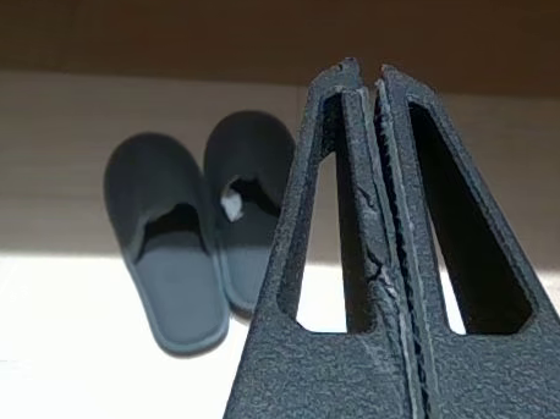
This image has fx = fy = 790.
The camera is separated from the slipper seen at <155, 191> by 83.6cm.
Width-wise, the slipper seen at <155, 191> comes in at 9.3cm.
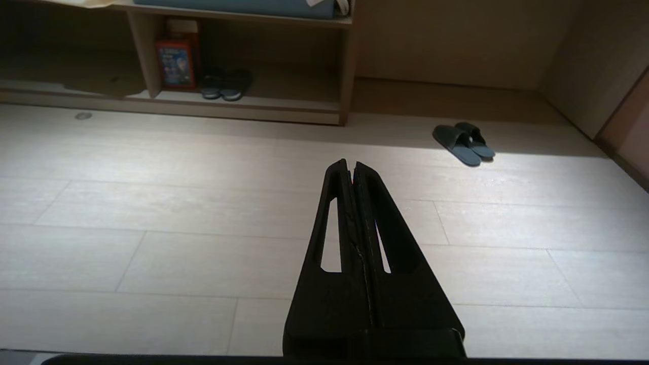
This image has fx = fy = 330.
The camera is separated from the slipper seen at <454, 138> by 138.0cm.
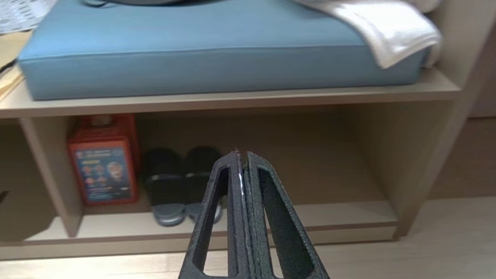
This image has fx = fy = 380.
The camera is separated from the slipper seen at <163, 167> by 101.3cm.
